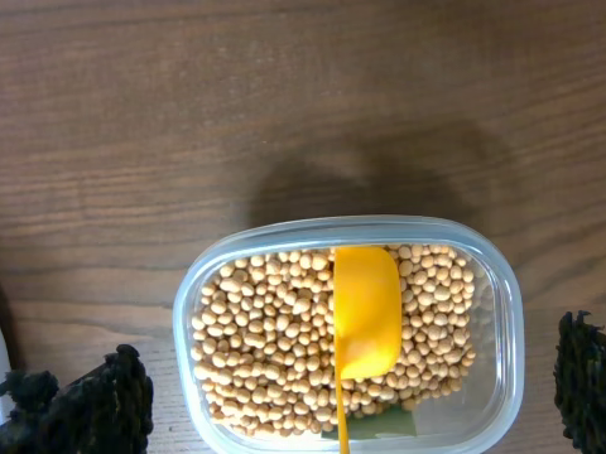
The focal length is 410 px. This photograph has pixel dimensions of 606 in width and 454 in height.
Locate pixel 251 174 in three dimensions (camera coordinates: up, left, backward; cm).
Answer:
(3.2, 3.1, -25.5)

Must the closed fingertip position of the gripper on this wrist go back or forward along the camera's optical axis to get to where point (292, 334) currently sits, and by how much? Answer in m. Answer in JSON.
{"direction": "forward", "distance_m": 0.109}

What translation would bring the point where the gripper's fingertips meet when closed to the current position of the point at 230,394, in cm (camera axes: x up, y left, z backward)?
(-4.7, 4.3, -10.8)

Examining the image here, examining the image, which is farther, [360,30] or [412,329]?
[360,30]

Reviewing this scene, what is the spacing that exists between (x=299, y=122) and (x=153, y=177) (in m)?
0.098

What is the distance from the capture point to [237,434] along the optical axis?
0.207 m

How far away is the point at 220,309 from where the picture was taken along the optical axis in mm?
199

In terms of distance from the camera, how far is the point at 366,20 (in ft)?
0.765

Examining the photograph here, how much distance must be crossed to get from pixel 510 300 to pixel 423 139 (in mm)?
109

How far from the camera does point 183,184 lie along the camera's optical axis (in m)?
0.262

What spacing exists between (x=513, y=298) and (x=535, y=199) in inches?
3.59

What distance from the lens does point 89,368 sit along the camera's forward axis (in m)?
0.291

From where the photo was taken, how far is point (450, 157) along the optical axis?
9.41 inches

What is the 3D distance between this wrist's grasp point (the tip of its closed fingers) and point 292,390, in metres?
0.123

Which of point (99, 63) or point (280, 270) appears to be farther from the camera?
point (99, 63)

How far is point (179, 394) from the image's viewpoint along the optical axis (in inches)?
11.28

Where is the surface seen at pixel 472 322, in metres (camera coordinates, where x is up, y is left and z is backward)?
(-0.050, -0.090, -0.210)

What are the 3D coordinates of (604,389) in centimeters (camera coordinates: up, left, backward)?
(-3.1, -5.7, -7.3)

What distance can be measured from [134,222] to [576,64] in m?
0.284

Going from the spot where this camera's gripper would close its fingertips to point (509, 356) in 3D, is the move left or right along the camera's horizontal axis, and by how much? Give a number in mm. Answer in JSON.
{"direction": "right", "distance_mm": 88}

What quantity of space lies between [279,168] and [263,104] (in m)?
0.039

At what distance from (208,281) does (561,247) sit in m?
0.208

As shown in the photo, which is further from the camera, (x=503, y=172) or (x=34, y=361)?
(x=34, y=361)

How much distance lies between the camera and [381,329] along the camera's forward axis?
0.635 feet

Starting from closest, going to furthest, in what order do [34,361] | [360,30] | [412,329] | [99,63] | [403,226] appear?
[403,226]
[412,329]
[360,30]
[99,63]
[34,361]

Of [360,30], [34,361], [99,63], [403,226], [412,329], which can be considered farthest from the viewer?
[34,361]

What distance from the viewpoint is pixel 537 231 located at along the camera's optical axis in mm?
239
